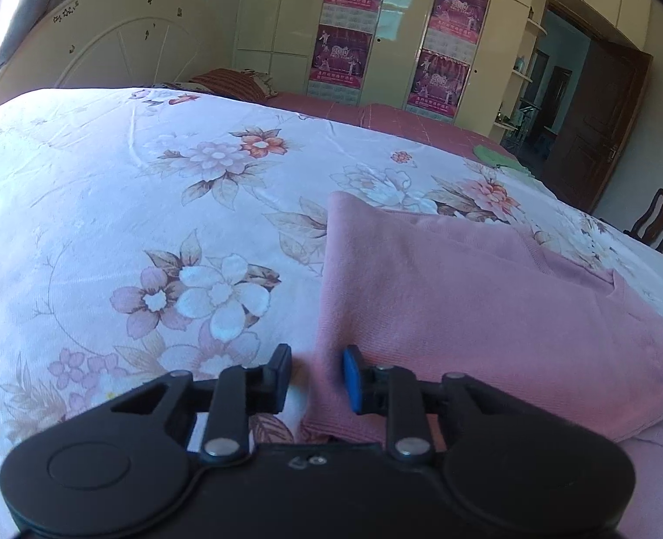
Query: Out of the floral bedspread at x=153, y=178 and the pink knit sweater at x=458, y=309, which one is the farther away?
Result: The floral bedspread.
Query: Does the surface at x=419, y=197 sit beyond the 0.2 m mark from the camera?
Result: Yes.
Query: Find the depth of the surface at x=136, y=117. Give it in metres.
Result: 0.332 m.
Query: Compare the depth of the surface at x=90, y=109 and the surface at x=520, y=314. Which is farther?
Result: The surface at x=90, y=109.
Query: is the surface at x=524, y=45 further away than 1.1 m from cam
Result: Yes.
